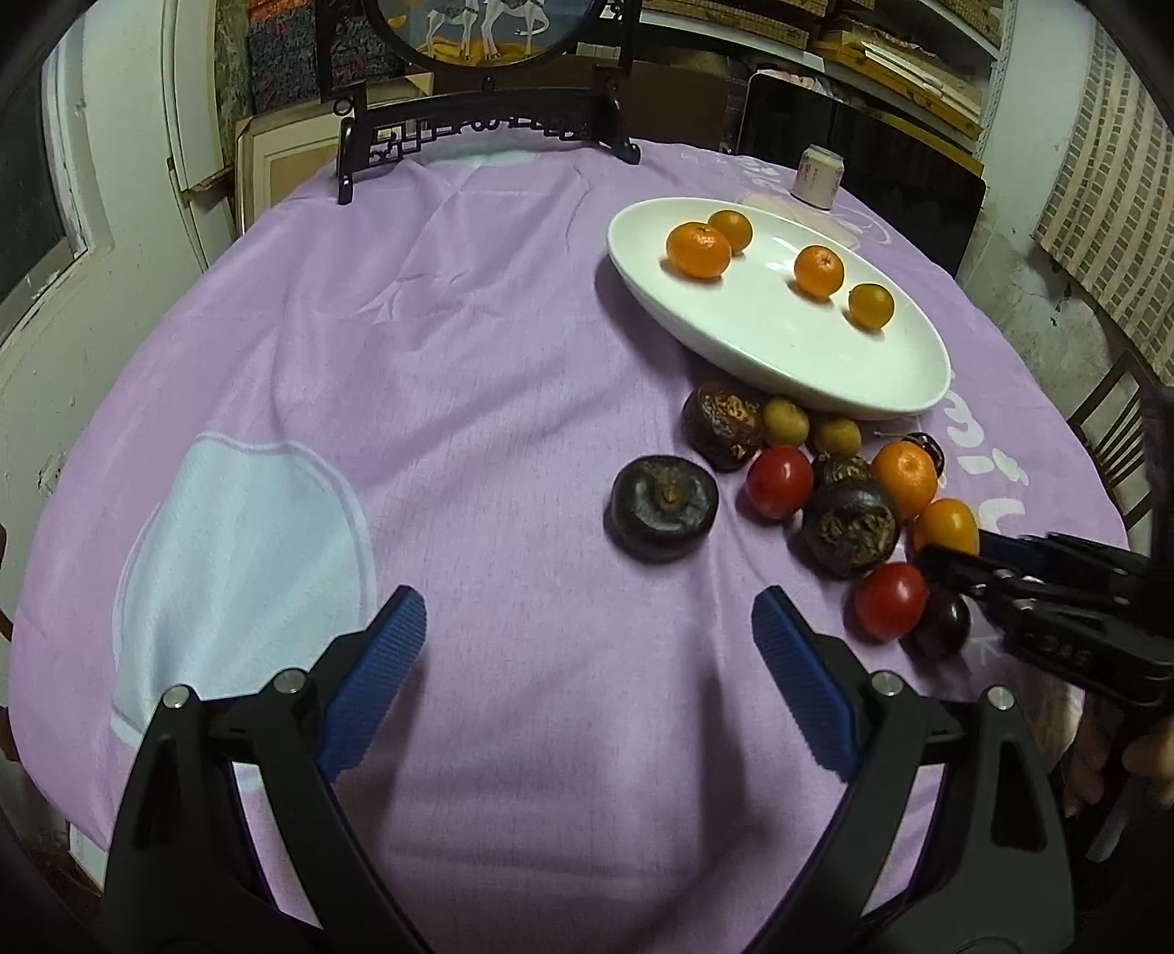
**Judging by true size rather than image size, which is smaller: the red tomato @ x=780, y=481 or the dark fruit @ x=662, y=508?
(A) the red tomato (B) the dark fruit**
A

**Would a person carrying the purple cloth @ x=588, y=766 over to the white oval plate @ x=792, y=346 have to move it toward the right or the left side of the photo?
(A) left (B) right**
B

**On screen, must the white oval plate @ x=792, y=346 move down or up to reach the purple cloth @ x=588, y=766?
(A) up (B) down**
B

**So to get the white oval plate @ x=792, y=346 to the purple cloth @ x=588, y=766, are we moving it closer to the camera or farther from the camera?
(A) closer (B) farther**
A

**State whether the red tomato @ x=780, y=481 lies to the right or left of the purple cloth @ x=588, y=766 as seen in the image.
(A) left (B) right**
B

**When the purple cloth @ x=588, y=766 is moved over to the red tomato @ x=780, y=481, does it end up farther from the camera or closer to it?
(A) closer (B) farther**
B

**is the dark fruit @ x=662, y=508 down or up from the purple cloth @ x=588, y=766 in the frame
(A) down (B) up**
B

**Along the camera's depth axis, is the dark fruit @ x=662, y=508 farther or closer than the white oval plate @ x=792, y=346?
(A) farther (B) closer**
B

